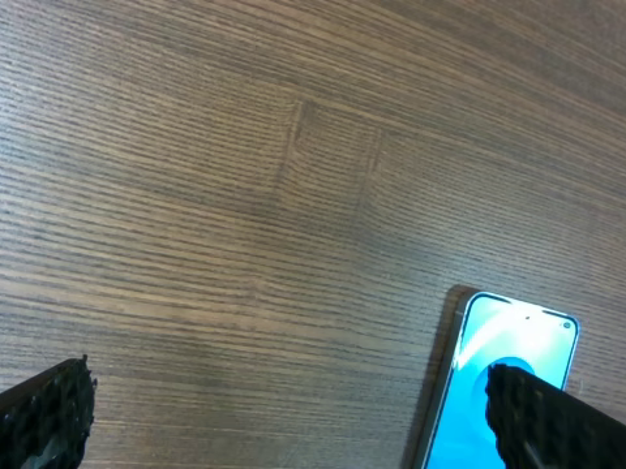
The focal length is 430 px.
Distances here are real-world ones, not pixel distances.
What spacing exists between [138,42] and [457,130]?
0.453 feet

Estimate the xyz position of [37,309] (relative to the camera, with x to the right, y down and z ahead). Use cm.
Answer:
(-9.5, 2.6, 14.1)

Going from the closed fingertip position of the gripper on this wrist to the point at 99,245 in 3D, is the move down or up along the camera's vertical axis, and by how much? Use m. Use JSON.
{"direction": "up", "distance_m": 0.030}

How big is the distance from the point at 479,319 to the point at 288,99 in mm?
130

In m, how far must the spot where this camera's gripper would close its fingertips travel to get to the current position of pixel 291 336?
0.079

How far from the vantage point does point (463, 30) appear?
19.3 cm

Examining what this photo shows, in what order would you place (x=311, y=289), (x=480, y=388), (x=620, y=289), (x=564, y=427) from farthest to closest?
(x=620, y=289) → (x=480, y=388) → (x=311, y=289) → (x=564, y=427)

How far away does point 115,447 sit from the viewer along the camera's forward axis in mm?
152

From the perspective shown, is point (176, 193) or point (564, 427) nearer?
point (564, 427)

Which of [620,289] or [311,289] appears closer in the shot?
[311,289]

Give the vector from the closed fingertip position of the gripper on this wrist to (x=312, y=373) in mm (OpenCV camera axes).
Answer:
(4, 24, 82)

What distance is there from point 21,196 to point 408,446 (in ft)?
0.622

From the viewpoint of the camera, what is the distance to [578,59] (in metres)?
0.218

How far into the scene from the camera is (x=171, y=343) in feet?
0.516

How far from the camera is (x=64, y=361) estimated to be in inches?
5.71

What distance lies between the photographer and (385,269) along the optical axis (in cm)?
18.7

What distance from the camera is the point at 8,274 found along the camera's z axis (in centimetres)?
13.8

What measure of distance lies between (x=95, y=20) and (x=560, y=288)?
0.241 metres

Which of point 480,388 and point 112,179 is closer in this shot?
point 112,179

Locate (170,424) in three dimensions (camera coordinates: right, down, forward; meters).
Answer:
(-0.055, 0.072, 0.159)

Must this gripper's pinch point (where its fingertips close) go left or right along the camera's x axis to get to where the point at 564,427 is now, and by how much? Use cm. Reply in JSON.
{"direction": "right", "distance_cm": 4.8}

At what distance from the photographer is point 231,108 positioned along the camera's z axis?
0.526 feet

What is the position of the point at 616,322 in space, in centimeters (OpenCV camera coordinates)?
(16.8, 4.9, 23.8)

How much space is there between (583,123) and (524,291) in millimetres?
93

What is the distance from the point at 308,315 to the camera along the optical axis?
0.175 meters

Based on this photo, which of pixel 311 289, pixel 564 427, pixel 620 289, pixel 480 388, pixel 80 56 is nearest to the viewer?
pixel 564 427

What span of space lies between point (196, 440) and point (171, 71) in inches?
5.54
